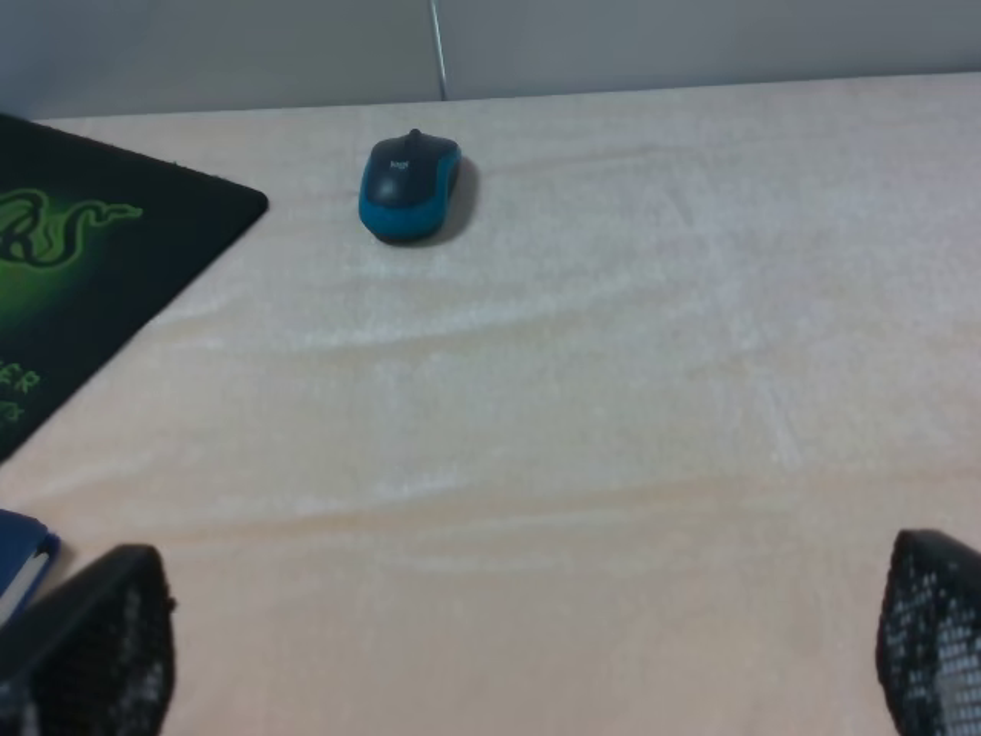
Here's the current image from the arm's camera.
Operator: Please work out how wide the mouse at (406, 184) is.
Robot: 2.1 in
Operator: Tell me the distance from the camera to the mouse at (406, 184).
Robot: 21.5 in
